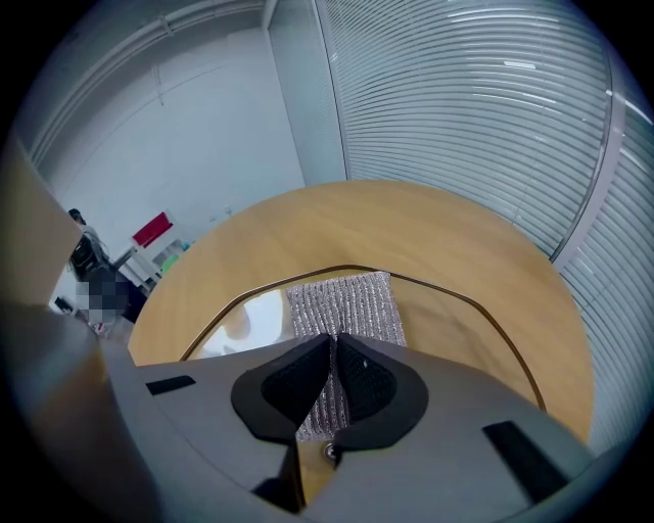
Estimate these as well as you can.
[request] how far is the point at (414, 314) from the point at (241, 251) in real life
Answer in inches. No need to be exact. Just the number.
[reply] 14
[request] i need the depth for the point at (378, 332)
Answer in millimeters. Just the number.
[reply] 114
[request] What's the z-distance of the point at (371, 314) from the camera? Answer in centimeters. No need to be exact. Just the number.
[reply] 12
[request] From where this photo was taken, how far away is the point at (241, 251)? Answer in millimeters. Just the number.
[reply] 316
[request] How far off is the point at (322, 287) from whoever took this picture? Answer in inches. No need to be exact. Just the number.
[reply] 5
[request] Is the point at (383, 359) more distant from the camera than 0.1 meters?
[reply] No.
